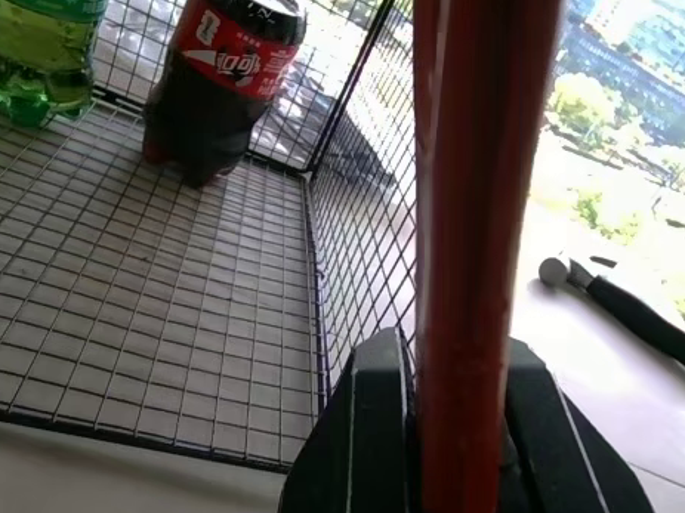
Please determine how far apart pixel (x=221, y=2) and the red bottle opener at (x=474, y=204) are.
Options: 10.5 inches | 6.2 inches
10.5 inches
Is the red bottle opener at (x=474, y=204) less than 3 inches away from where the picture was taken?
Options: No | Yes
Yes
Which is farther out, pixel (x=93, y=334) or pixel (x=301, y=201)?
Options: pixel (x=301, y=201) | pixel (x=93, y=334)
pixel (x=301, y=201)
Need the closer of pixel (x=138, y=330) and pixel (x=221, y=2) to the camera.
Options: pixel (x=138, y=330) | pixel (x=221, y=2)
pixel (x=138, y=330)
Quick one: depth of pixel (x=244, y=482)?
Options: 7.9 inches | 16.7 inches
7.9 inches
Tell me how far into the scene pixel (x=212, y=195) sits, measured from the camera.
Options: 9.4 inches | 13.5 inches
13.5 inches
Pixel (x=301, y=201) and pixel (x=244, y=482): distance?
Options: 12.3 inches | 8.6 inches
8.6 inches
